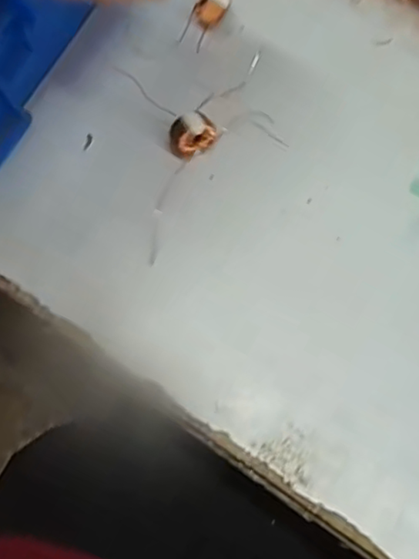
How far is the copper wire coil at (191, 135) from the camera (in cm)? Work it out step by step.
Opposite edges: (169, 134), (220, 134)
True span: about 3.0 cm
Apparent span = 220 - 169 = 51 px
Focal length: about 600 px
Distance from the camera = focal length * true span / apparent span = 600 * 3.0 / 51 = 35.3 cm
